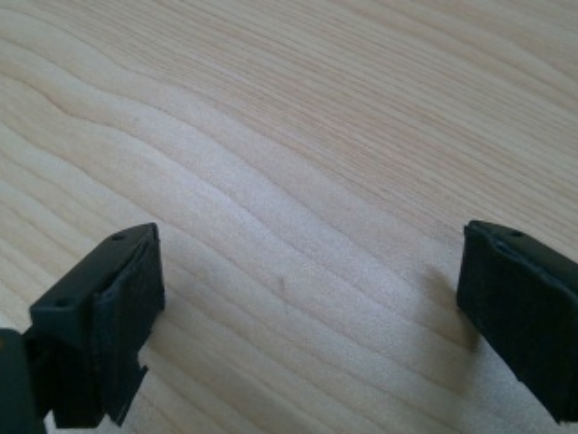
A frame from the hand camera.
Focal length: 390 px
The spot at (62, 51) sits 0.146 m from the camera.
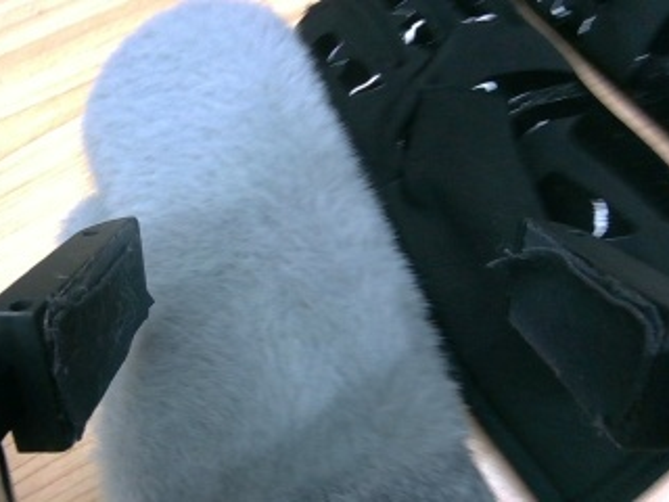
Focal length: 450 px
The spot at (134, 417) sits 0.112 m from the camera.
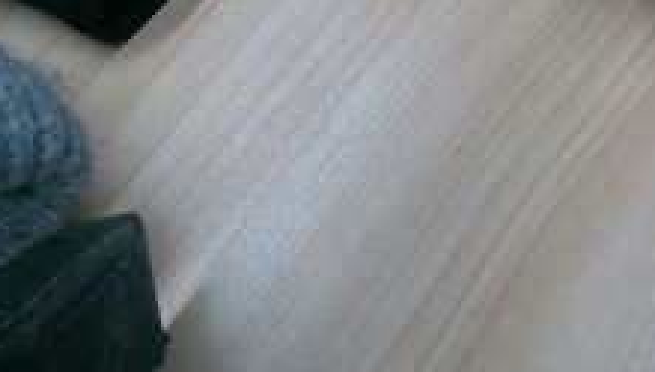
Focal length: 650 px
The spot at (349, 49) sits 0.121 m from the camera.
